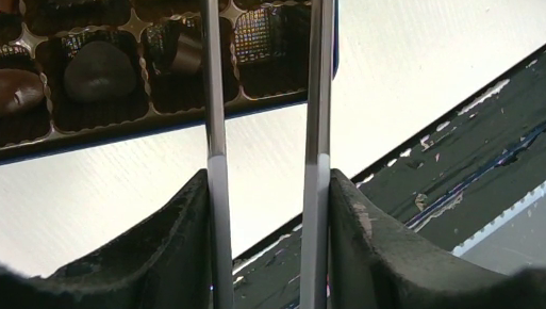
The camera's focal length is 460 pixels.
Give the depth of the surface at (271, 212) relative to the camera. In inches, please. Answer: Roughly 12.6 inches.
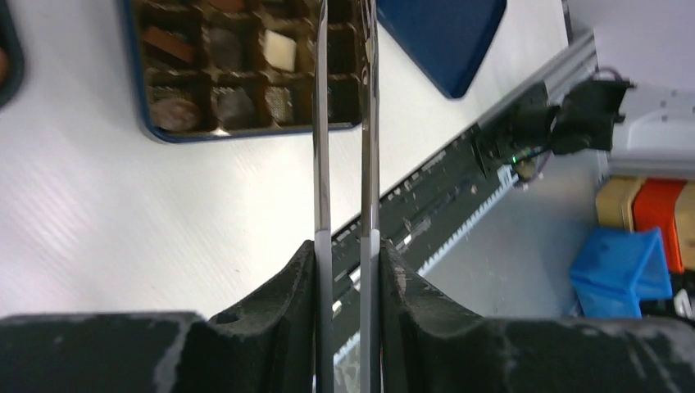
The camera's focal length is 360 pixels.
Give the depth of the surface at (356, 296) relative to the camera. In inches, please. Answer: Roughly 16.2 inches.
